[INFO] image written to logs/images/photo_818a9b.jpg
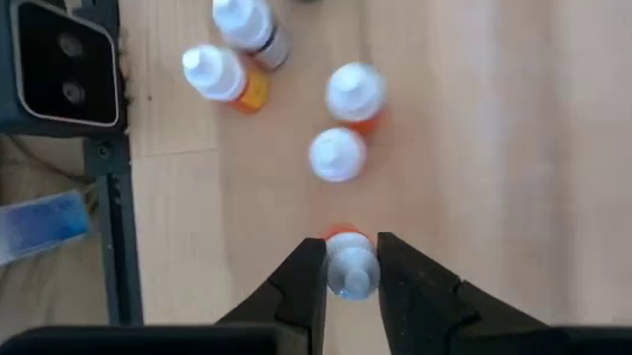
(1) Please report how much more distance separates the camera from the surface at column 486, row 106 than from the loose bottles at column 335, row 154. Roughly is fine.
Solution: 0.03 m
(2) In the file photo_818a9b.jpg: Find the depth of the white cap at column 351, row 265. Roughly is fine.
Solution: 0.09 m
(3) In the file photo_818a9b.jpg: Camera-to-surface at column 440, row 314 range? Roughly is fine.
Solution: 0.06 m
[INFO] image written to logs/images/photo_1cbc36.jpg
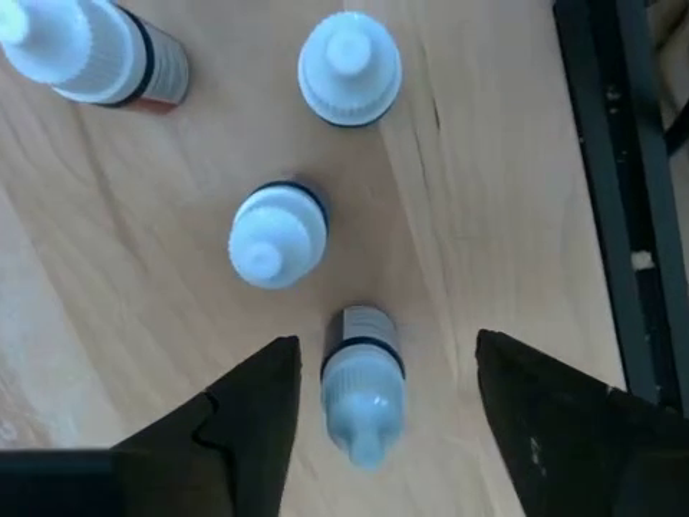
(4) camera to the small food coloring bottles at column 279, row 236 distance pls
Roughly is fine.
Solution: 0.07 m
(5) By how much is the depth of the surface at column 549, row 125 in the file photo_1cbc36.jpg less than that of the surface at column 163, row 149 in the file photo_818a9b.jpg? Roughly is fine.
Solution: 0.06 m
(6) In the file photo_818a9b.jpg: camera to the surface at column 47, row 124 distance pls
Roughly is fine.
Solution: 0.14 m
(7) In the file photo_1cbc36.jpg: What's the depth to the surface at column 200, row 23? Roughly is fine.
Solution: 0.11 m
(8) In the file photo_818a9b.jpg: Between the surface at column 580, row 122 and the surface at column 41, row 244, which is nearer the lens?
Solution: the surface at column 580, row 122
